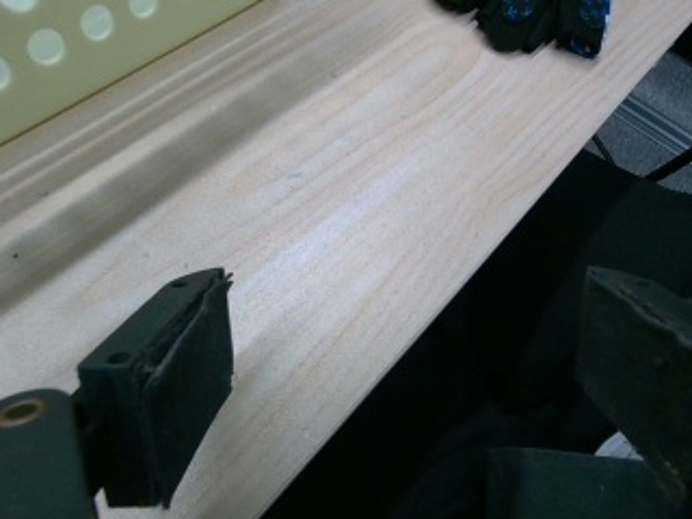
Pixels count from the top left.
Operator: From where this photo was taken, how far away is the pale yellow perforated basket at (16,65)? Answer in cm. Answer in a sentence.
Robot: Along the camera's viewing axis, the pale yellow perforated basket at (16,65) is 12.1cm out.
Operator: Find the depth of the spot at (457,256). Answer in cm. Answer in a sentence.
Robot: In camera coordinates, the spot at (457,256) has a depth of 13.6cm.
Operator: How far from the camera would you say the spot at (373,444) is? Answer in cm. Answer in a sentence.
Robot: The z-distance from the camera to the spot at (373,444) is 21.2cm.
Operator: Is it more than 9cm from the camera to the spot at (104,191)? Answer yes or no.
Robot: Yes
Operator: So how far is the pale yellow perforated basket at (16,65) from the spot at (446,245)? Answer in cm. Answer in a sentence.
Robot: The distance separating the pale yellow perforated basket at (16,65) and the spot at (446,245) is roughly 12.2cm.
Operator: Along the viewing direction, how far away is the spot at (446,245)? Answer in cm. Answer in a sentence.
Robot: Along the camera's viewing axis, the spot at (446,245) is 13.7cm out.
